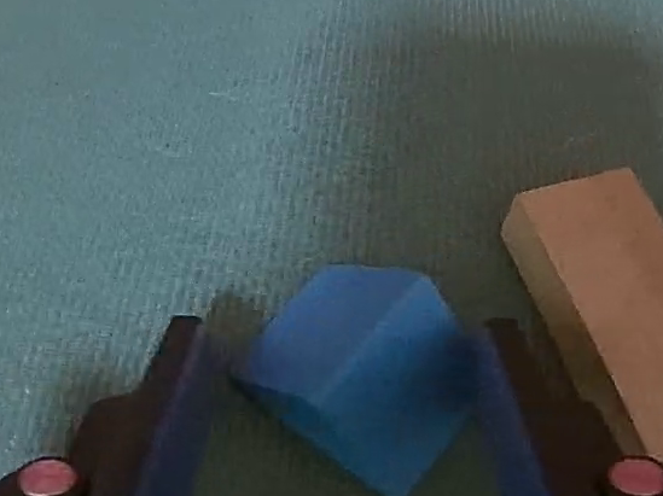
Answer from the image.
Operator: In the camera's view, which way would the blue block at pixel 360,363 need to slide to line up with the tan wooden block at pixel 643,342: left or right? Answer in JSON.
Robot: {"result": "right"}
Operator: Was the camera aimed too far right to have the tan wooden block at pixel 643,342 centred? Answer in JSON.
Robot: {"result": "no"}
